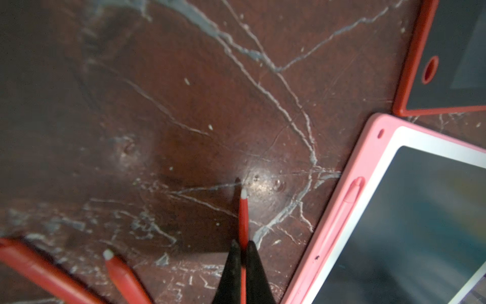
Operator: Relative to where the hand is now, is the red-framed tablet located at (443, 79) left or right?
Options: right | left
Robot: right
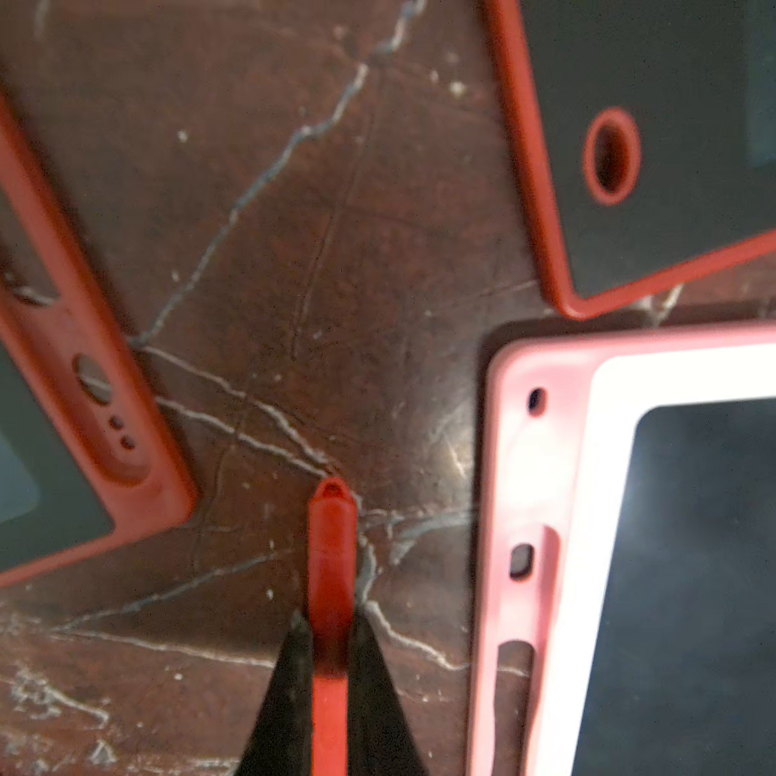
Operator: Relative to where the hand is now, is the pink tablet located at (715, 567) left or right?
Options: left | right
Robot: right
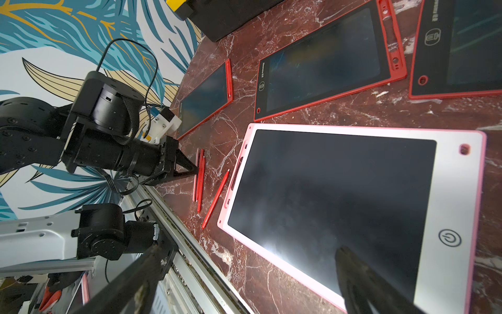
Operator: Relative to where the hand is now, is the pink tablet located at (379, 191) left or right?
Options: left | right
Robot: right
